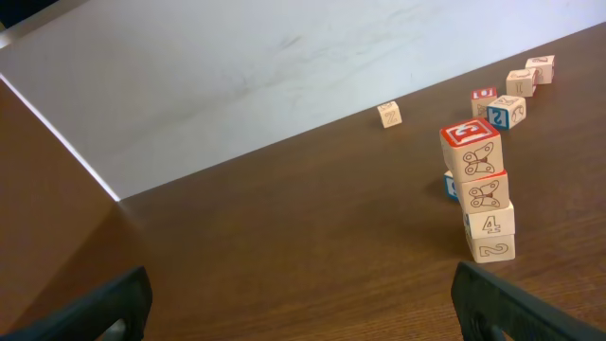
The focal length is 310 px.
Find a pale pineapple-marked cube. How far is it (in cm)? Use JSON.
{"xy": [388, 109], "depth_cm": 49.8}
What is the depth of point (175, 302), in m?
0.363
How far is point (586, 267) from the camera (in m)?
0.224
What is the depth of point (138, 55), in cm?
56.2
